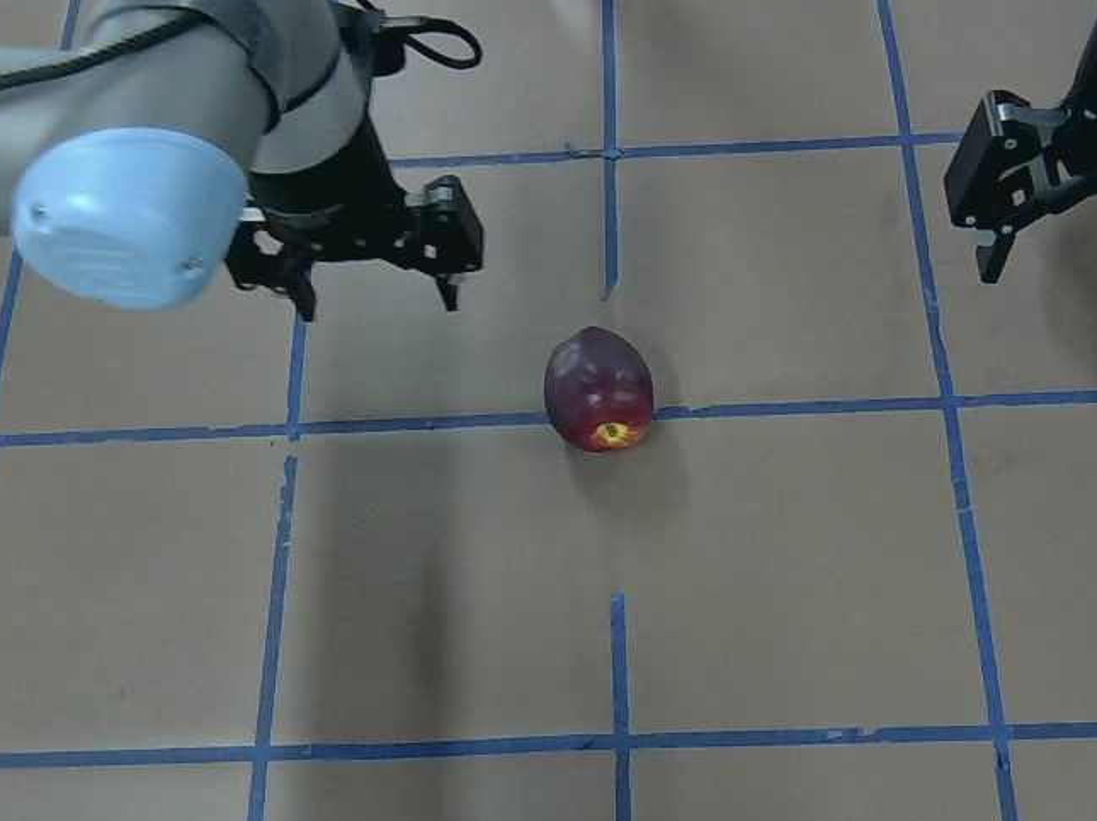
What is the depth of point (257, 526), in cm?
86.6
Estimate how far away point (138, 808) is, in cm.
78.4
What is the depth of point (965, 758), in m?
0.769
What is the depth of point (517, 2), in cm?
105.2
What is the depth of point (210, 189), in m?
0.449
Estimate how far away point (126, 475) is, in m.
0.889
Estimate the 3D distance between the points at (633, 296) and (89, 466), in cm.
43.2
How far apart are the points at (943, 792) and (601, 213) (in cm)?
50.2
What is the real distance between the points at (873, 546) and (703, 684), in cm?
15.5
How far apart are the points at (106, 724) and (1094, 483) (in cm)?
70.4
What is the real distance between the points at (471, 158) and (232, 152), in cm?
54.3
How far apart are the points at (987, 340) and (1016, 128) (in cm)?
42.3
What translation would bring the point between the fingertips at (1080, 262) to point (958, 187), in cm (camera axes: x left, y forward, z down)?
7.4, -4.2, -2.8
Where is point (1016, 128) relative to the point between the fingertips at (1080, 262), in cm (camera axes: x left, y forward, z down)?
6.5, -9.1, -4.3
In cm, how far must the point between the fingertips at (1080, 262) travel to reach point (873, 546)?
29.8
